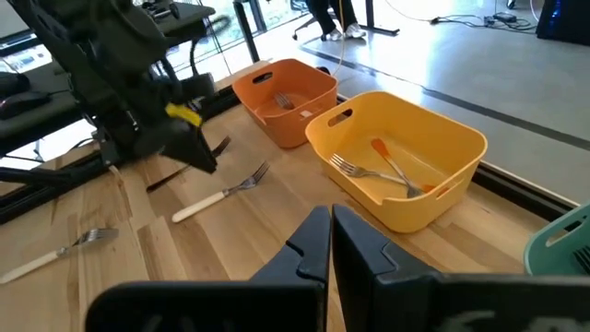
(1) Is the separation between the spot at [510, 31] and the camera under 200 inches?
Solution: Yes
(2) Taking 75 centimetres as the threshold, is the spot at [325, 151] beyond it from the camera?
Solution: No
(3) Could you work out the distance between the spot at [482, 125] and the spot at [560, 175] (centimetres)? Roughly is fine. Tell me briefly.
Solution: Straight-line distance, the spot at [482, 125] to the spot at [560, 175]: 48 centimetres.
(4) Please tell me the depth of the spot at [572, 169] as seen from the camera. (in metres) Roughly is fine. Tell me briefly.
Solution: The camera is separated from the spot at [572, 169] by 1.38 metres.
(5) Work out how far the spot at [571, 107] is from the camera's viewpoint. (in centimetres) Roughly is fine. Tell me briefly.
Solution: Along the camera's viewing axis, the spot at [571, 107] is 166 centimetres out.
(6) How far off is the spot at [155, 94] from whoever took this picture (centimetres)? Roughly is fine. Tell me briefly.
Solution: Seen from the camera, the spot at [155, 94] lies at a depth of 37 centimetres.
